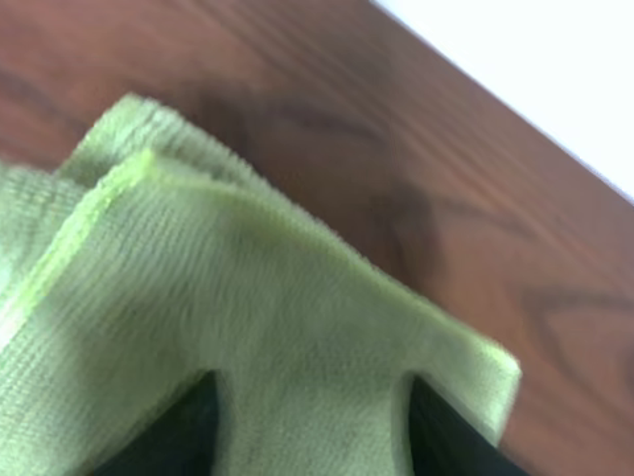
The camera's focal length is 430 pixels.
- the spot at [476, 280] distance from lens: 231 millimeters
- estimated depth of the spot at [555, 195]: 263 millimeters
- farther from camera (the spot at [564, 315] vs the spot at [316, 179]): The spot at [564, 315]
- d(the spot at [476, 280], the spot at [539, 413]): 86 millimeters
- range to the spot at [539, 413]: 241 millimeters
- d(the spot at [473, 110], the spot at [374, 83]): 65 millimeters
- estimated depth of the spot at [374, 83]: 216 millimeters
